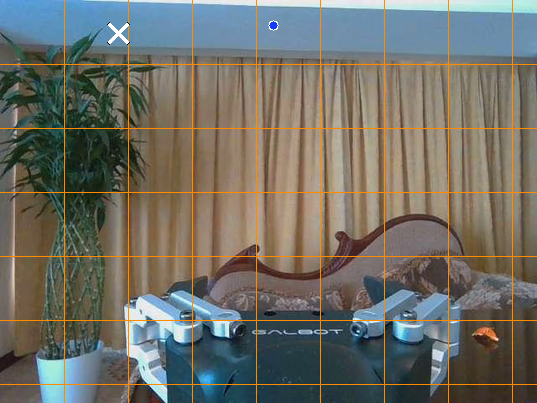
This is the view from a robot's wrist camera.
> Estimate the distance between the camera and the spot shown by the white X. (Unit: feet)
7.1
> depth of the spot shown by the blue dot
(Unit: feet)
6.8
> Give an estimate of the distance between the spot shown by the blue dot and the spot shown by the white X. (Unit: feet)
3.3
